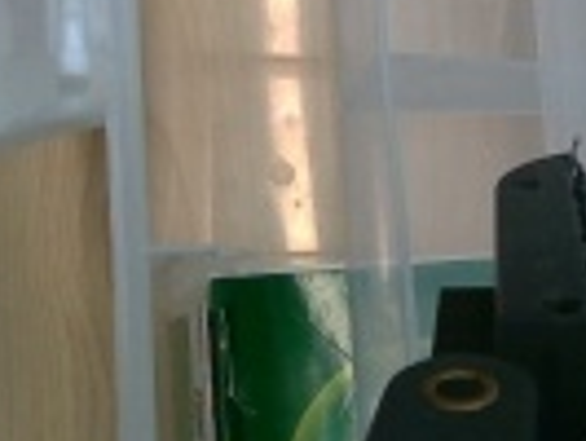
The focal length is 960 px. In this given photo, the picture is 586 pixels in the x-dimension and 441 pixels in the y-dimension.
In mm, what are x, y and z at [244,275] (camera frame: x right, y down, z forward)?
(-8, 10, 183)

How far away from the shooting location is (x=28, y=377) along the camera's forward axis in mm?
250

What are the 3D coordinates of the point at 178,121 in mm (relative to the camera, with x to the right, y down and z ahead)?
(-29, -27, 268)

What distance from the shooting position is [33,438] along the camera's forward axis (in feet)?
0.816

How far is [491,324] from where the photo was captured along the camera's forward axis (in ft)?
0.294

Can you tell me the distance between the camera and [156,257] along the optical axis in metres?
0.172

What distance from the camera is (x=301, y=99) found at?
0.276 m

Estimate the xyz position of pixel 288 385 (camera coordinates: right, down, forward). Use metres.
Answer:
(0.000, 0.029, 0.178)

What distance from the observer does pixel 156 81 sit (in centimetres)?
26.9

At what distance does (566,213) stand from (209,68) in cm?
18.8

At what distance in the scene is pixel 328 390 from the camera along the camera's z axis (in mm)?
178

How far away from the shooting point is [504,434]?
0.066 meters

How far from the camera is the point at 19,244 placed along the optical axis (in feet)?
0.835
